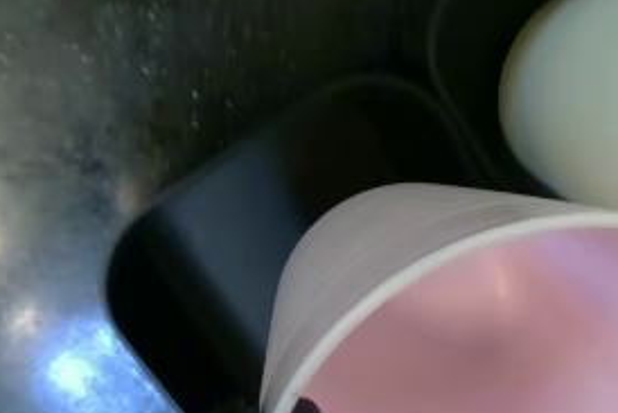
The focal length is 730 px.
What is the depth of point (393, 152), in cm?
20.5
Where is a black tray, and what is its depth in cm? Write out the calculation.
Location: (368, 138)
Edges: (142, 361), (425, 92)
Size in pixels = √((425 - 142)² + (361 - 92)²) = 390 px
Actual size ≈ 11.0 cm
Depth = focal length · actual size / size in pixels = 730 · 11.0 / 390 = 20.6 cm
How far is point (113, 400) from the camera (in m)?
0.212
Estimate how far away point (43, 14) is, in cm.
18.4
